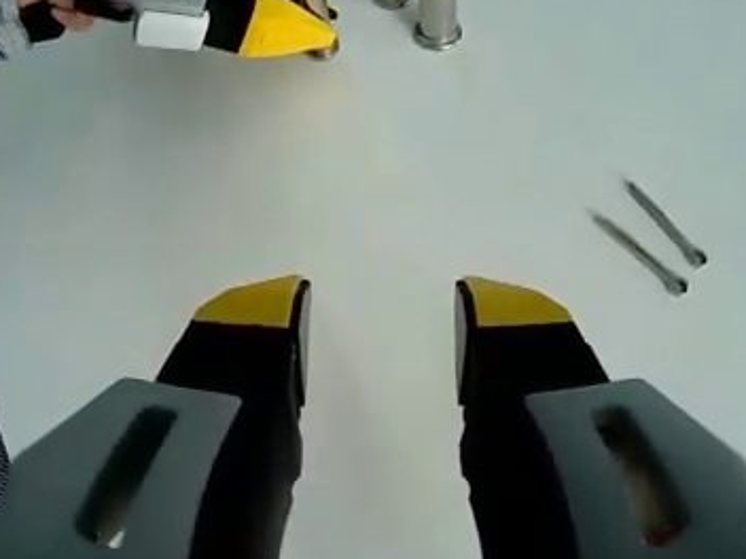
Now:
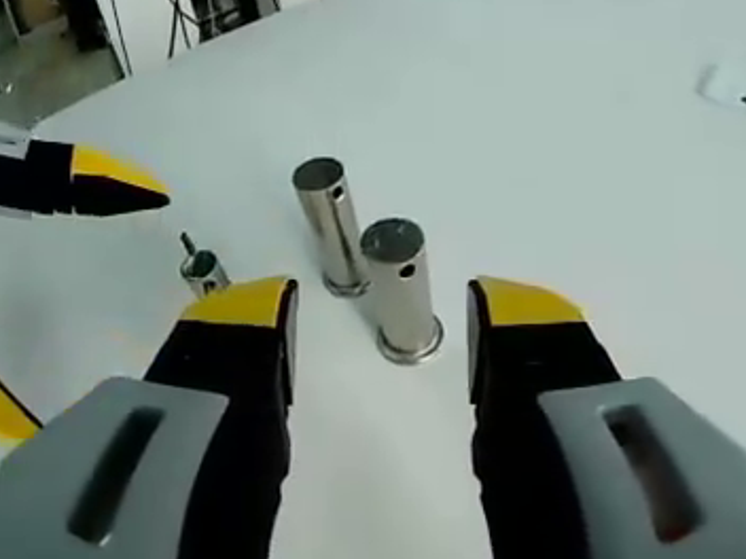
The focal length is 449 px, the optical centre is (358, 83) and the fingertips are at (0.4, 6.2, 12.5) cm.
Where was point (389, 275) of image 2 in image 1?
out of view
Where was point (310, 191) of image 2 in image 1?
out of view
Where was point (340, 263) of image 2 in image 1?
out of view
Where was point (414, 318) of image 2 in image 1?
[441, 9]
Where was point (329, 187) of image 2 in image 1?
out of view
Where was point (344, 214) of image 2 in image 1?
out of view
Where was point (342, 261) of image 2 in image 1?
out of view
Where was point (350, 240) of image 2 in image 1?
out of view
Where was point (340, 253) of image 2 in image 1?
out of view
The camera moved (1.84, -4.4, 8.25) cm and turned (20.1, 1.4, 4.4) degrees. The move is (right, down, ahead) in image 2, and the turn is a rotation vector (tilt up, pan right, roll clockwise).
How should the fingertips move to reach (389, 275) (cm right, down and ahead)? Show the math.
In image 1: out of view, so can't triangulate
Depth by eye ≈ 12.2 cm
Right of the camera ≈ 0.9 cm
Down from the camera ≈ 5.6 cm
Offset = (right, down, depth) − fingertips = (0.9, 5.6, 12.2) − (0.4, 6.2, 12.5) = (0.5, -0.6, -0.3) cm
Between the fingers? yes
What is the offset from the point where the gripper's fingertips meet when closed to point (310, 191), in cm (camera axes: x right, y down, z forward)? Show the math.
In image 1: out of view, so can't triangulate
Depth by eye ≈ 15.3 cm
Right of the camera = (x − centre x) × depth / focal length = (310 − 358) × 15.3 / 449 = -1.6 cm
Down from the camera = (y − centre y) × depth / focal length = (191 − 83) × 15.3 / 449 = 3.7 cm
Offset = (right, down, depth) − fingertips = (-1.6, 3.7, 15.3) − (0.4, 6.2, 12.5) = (-2.0, -2.5, 2.8) cm
Between the fingers? no
